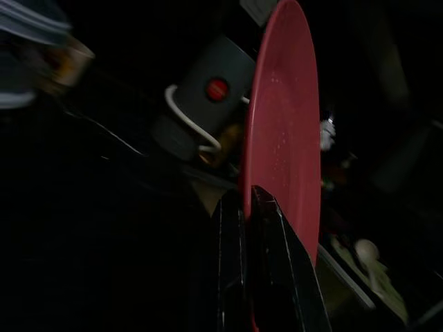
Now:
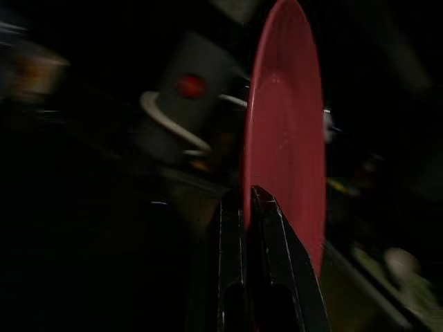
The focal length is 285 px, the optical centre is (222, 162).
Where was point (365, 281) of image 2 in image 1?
[341, 269]
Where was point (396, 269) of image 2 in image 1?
[363, 257]
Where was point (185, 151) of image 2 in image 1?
[199, 147]
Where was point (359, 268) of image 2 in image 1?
[336, 257]
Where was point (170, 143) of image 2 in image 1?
[187, 142]
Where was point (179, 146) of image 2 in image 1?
[195, 142]
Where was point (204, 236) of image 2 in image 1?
on the gripper
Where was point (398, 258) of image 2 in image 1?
[365, 248]
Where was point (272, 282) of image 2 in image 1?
on the gripper
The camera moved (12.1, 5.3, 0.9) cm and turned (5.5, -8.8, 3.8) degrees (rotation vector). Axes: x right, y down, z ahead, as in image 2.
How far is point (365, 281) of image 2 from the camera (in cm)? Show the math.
Match in image 1: (341, 269)
Lens distortion: small
With the camera's turn undone = (341, 269) rotated by (-5.5, 8.8, -3.8) degrees = (412, 302)
Shift in x = 412 - 365 = 47 px
Pixels from centre = 412 - 222 = 190 px
Depth = (focal length × move right - pixels from centre × move ahead) / shift = (285 × 12.1 - 190 × 0.9) / 47 = (3448.5 - 171) / 47 = 3277.5 / 47 = 69.7 cm
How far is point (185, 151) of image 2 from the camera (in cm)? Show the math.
Match in image 1: (199, 147)
Lens distortion: small
With the camera's turn undone = (199, 147) rotated by (-5.5, 8.8, -3.8) degrees = (243, 175)
Shift in x = 243 - 185 = 58 px
Pixels from centre = 243 - 222 = 21 px
Depth = (focal length × move right - pixels from centre × move ahead) / shift = (285 × 12.1 - 21 × 0.9) / 58 = (3448.5 - 18.9) / 58 = 3429.6 / 58 = 59.1 cm
